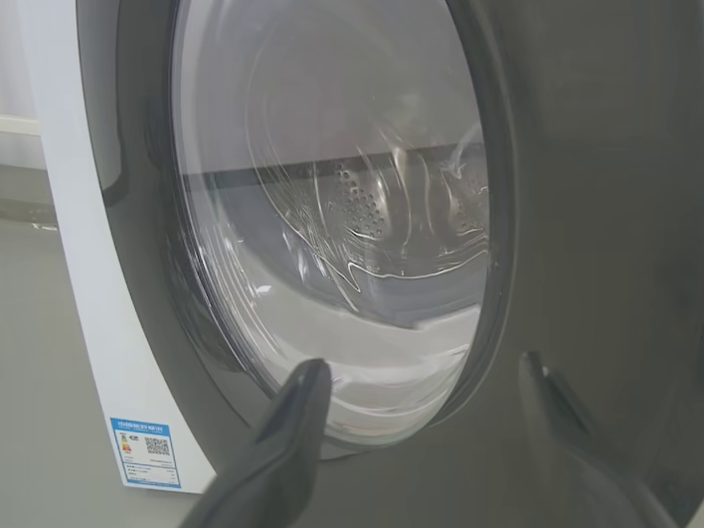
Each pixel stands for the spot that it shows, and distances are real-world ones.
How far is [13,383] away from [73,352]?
10.0 centimetres

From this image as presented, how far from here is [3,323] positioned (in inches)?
39.52

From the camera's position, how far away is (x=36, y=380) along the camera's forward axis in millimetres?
857

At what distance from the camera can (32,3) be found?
426mm

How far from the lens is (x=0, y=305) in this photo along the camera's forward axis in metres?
1.063

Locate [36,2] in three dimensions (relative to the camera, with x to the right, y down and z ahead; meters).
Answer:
(-0.236, -0.197, 0.426)

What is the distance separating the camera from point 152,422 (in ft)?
1.905

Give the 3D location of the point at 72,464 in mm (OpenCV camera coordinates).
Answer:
(-374, 272, 694)

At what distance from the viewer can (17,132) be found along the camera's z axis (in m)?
1.383

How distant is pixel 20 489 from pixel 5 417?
159 mm

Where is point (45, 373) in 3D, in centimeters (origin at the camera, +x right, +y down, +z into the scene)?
(-49.9, 18.3, 87.2)

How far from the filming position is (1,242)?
52.03 inches

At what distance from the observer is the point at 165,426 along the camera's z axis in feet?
1.905

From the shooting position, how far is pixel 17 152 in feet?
4.987
